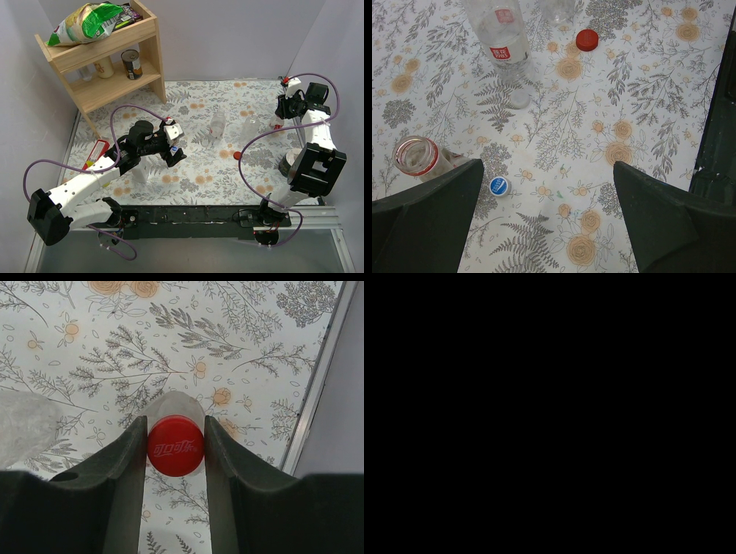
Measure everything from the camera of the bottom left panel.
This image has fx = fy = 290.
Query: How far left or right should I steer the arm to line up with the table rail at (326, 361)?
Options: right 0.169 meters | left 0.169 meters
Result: right 0.169 meters
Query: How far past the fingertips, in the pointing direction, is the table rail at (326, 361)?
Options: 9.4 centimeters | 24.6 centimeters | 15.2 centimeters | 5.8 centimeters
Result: 15.2 centimeters
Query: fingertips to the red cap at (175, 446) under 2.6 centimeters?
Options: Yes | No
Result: Yes
